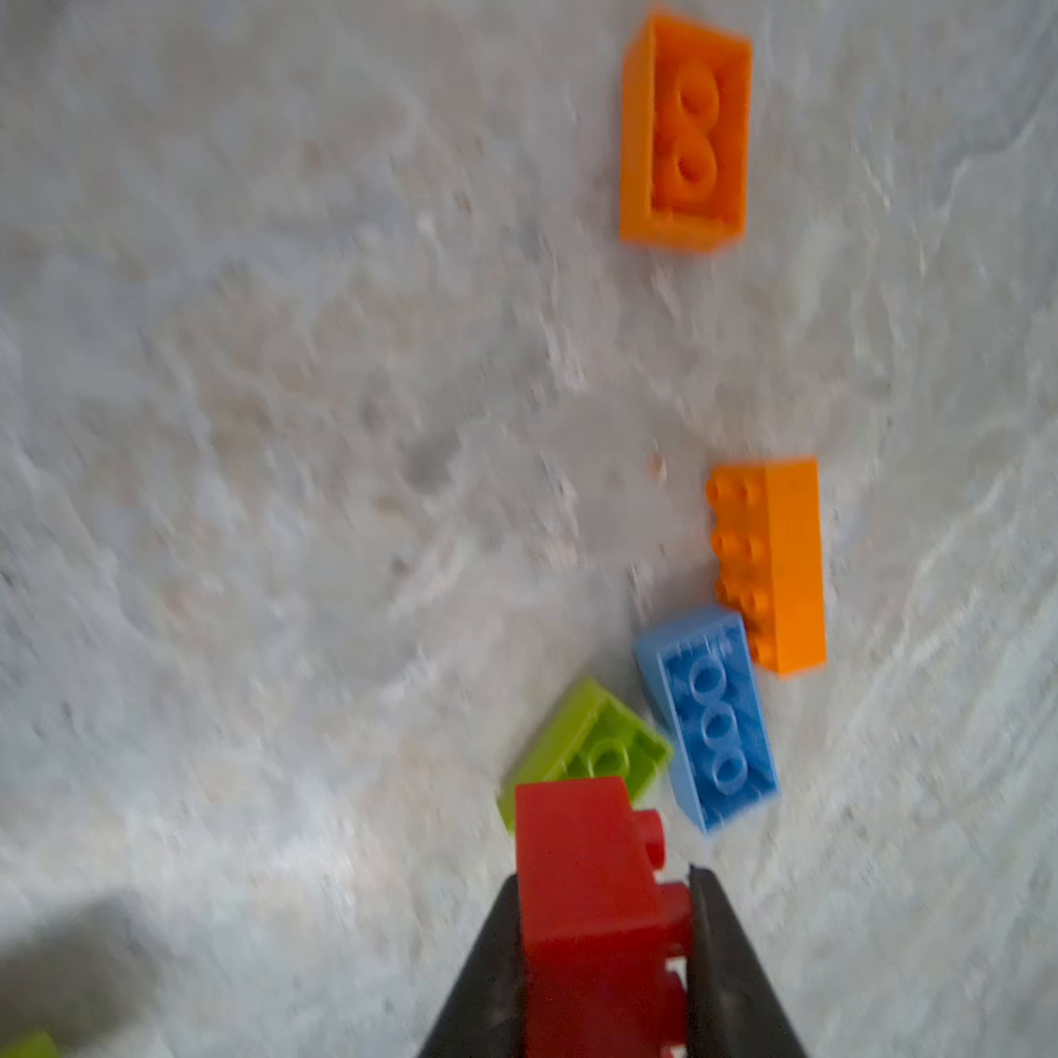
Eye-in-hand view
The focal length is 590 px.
Let me know whether the orange brick located at (x=772, y=564) exceeds 3 in in width.
[A] No
[B] Yes
Answer: [A]
depth of the lime brick located at (x=594, y=742)
[A] 7 in
[B] 3 in
[C] 2 in
[D] 4 in
Answer: [A]
Which object, the red brick located at (x=594, y=916) or the blue brick located at (x=713, y=726), has more distance to the camera?
[A] the blue brick
[B] the red brick
Answer: [A]
